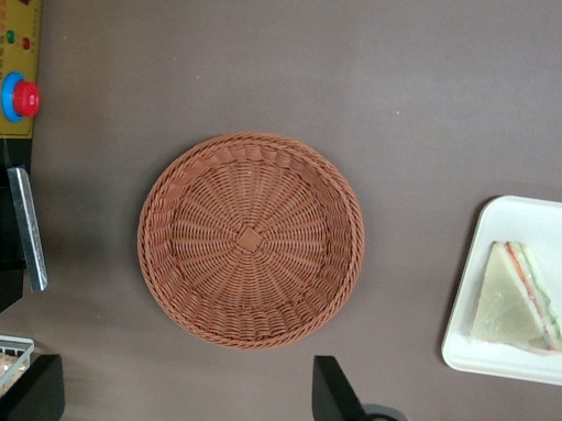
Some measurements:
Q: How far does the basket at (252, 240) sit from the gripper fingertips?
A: 43.3 centimeters
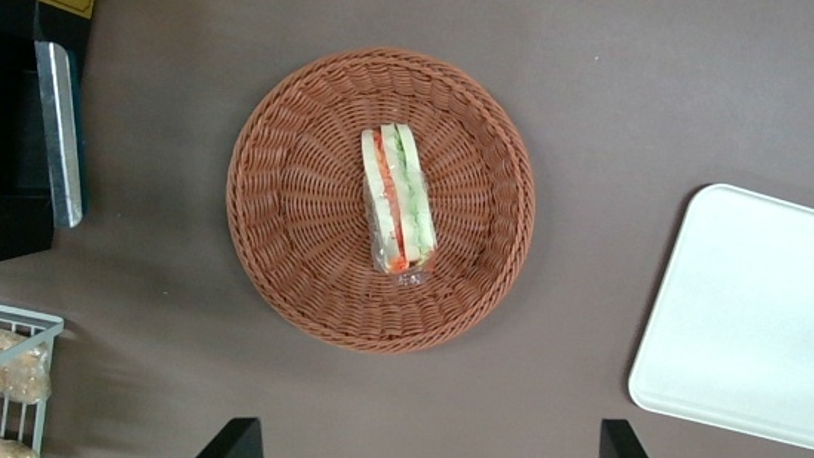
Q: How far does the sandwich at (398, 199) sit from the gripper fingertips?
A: 36.2 centimeters
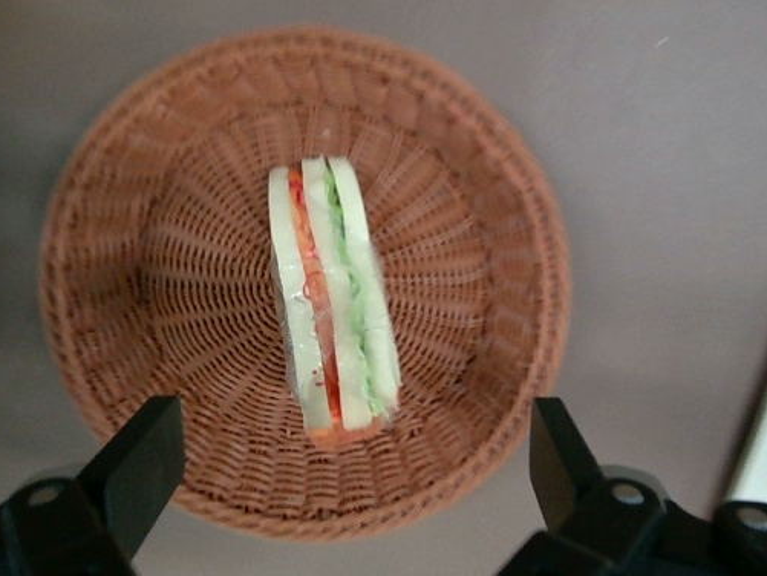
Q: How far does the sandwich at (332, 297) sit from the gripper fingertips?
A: 12.8 centimeters
